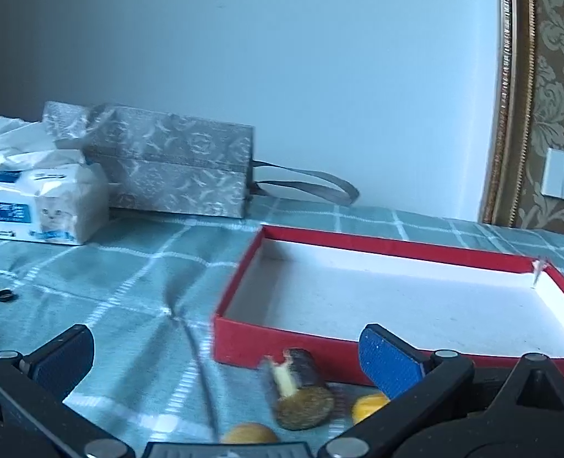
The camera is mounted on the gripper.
Prompt: Distance from camera: which is greater, the grey patterned bag at 172,163 or point 482,73?
Response: point 482,73

Prompt: From the empty red box at 414,298, how far is the grey patterned bag at 172,163 (cm)?
Response: Somewhere around 33.0 centimeters.

Prompt: Would you say point 305,341 lies more than 34 centimeters from where the camera is?
Response: no

Prompt: How much larger is the depth of point 327,238 than that of point 167,301 (cm)?
Response: Roughly 10.3 centimeters farther from the camera.

Prompt: I'd like the distance from the camera to the empty red box at 414,298. (Unit: cm)
Response: That's 36.0 centimeters.

